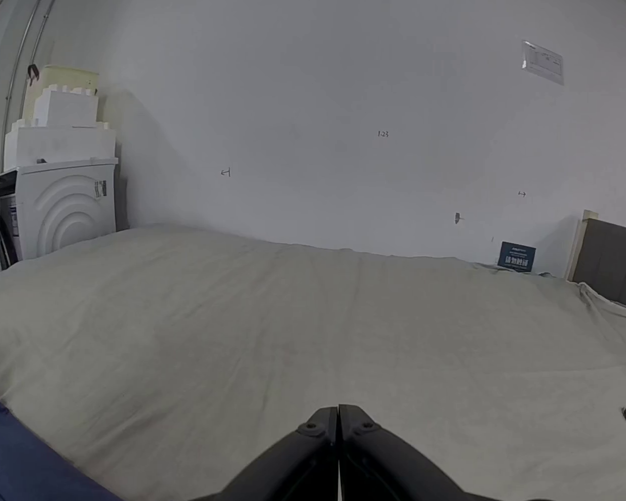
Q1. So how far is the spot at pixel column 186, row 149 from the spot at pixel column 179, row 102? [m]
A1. 0.244 m

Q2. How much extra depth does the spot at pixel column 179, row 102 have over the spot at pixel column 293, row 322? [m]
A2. 0.689 m

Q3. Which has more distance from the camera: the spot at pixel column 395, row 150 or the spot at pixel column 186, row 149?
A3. the spot at pixel column 186, row 149

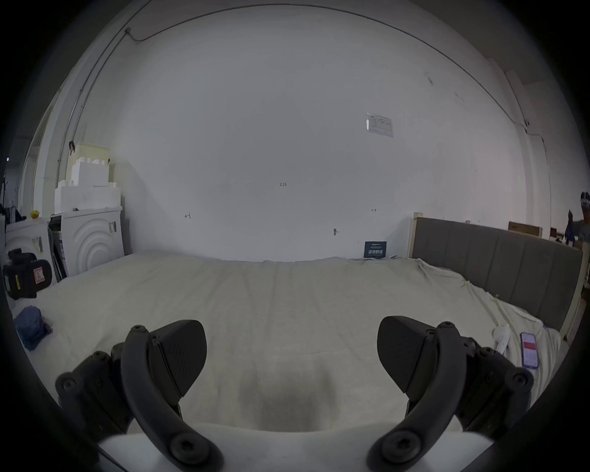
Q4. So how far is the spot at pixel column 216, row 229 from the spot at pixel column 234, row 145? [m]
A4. 0.556 m

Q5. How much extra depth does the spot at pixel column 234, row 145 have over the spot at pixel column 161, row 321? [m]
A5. 0.620 m

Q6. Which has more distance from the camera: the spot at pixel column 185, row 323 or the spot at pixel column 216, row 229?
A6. the spot at pixel column 216, row 229

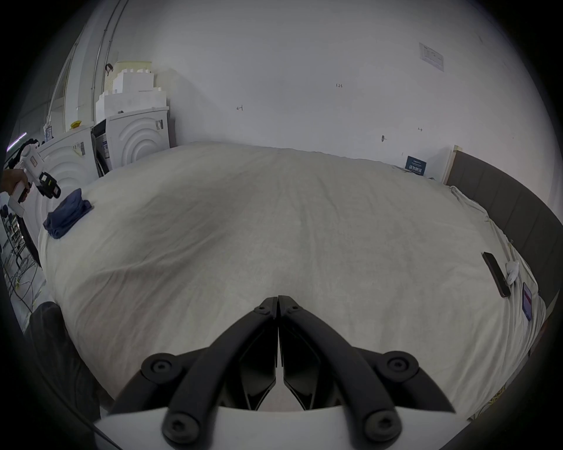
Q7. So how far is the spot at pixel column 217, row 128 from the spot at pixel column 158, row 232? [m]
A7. 1.136 m

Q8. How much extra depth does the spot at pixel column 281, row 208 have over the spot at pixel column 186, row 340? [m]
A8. 0.207 m

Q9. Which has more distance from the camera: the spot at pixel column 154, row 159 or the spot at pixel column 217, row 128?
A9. the spot at pixel column 217, row 128

